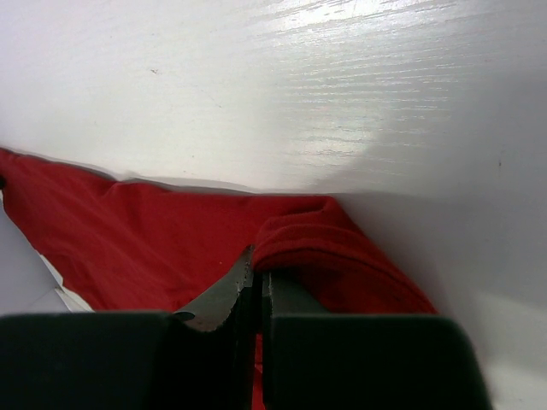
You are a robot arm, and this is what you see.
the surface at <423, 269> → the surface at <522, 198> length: 4.4 cm
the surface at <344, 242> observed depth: 12.7 cm
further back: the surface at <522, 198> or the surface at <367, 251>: the surface at <367, 251>
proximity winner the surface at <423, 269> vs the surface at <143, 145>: the surface at <423, 269>
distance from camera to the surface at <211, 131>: 16.2 cm
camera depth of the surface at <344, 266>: 12.2 cm
